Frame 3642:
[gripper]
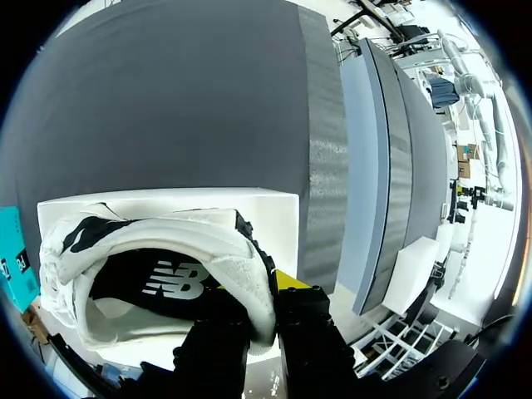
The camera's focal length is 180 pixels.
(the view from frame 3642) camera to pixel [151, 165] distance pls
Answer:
approx. 25.7 centimeters
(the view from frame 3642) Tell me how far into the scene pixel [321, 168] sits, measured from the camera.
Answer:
approx. 37.9 centimeters
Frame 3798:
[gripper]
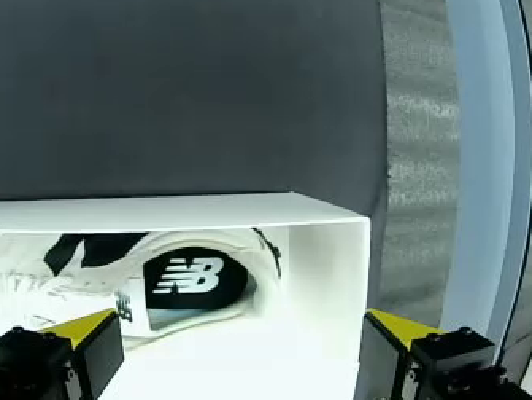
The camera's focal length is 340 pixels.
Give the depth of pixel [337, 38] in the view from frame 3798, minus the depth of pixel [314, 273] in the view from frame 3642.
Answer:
-9.1 centimeters
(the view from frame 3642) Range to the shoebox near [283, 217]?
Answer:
approx. 19.8 centimeters
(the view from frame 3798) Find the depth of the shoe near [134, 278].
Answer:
approx. 20.8 centimeters
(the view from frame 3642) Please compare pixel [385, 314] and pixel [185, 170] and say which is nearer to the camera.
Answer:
pixel [185, 170]
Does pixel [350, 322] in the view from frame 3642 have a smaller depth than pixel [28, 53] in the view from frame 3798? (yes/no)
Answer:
no
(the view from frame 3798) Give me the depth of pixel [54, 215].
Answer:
approx. 19.4 centimeters
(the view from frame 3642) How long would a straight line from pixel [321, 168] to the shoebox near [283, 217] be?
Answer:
approx. 23.2 centimeters
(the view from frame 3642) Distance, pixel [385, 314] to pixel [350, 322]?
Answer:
approx. 137.5 centimeters
